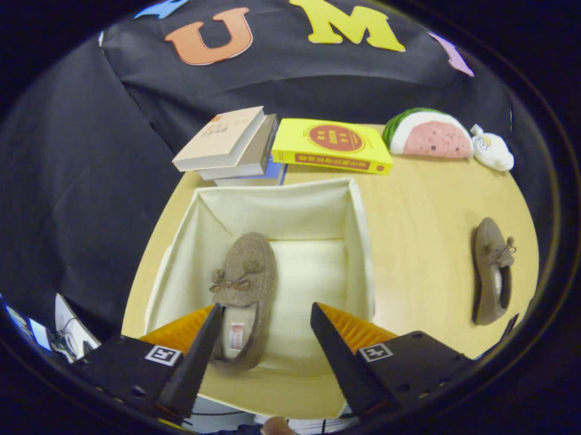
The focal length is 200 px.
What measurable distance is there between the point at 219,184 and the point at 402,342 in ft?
1.492

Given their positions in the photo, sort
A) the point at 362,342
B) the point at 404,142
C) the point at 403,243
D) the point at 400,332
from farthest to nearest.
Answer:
the point at 404,142 > the point at 403,243 > the point at 400,332 > the point at 362,342

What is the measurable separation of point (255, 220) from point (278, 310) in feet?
0.495

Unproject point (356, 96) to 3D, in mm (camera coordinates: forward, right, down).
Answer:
(542, 253, -501)

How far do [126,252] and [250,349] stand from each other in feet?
2.406

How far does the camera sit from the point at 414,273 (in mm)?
259

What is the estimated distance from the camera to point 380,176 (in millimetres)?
408

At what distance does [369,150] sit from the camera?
39.9 centimetres

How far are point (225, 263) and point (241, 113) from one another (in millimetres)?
480

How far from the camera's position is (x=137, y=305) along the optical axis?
0.263 m

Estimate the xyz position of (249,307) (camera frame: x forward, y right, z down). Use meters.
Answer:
(0.231, -0.052, 0.139)

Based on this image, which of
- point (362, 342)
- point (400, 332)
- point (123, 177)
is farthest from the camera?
point (123, 177)

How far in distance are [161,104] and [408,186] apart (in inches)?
36.46

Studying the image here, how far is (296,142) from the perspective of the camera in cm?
40.3

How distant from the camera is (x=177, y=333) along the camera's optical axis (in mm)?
81

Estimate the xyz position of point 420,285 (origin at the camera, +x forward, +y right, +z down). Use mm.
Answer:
(243, 215, 122)

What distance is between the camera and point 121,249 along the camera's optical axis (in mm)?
555

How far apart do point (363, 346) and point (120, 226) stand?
0.859m

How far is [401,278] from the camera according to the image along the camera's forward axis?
0.260 metres

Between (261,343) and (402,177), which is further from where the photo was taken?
(402,177)

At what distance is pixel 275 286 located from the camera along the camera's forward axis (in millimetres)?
270

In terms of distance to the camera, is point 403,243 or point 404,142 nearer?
point 403,243

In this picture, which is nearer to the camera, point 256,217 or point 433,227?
point 256,217
